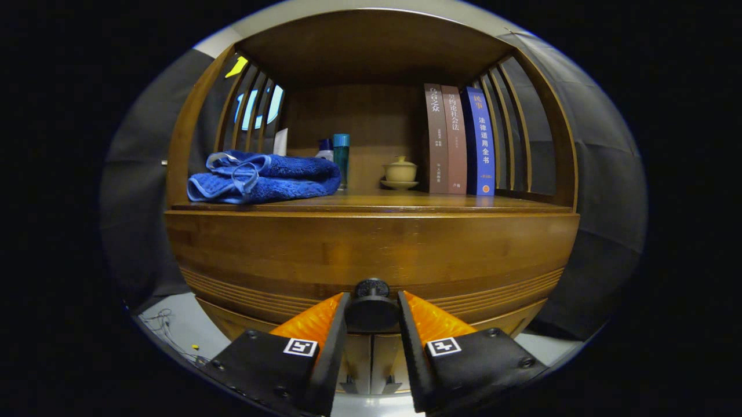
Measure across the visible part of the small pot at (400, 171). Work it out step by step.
True size ≈ 6.8 cm
Edge pixels: (384, 168), (416, 168)
Size in the image = 416 − 384 = 32 px
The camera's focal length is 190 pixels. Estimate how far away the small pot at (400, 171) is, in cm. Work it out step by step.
Depth = focal length × true size ÷ size in the image = 190 × 6.8 ÷ 32 = 40.4 cm
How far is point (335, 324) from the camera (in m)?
0.09
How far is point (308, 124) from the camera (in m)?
0.44
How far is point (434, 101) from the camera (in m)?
0.29
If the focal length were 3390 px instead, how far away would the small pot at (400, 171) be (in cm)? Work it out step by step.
Depth = focal length × true size ÷ size in the image = 3390 × 6.8 ÷ 32 = 720.4 cm
